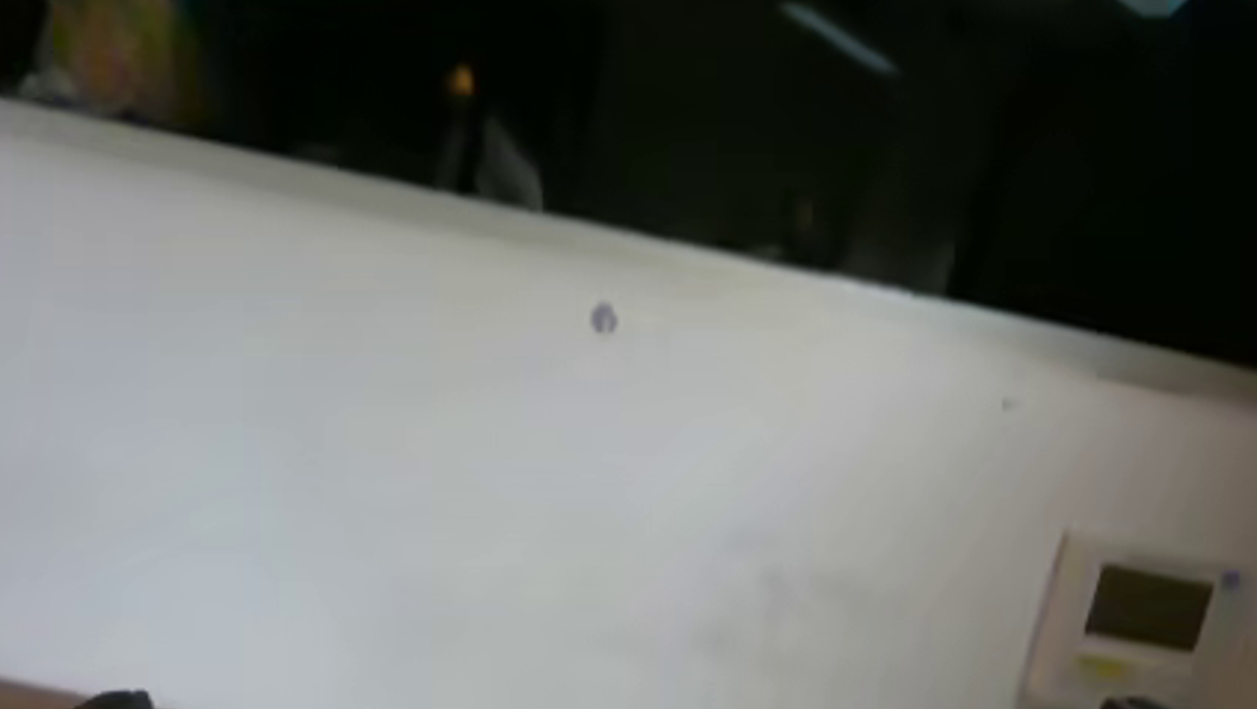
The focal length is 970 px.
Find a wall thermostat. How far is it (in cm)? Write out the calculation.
Position in the image: (1139, 618)
Opposite edges: (1041, 618), (1223, 658)
Span in the image = sqrt((1223 - 1041)^2 + (658 - 618)^2) = 186 px
Physical span: about 13.3 cm
Depth = focal length * physical span / span in the image = 970 * 13.3 / 186 = 69.4 cm
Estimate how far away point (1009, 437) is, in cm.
65.0
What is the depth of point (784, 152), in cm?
63.8
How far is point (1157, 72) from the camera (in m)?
0.63
